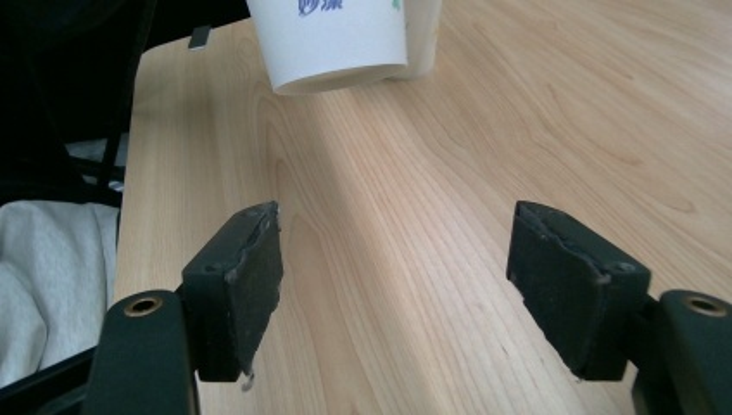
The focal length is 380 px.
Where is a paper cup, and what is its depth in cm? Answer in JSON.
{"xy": [332, 40], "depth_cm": 11.8}
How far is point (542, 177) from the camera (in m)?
0.248
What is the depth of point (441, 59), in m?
0.345
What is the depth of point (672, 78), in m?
0.288
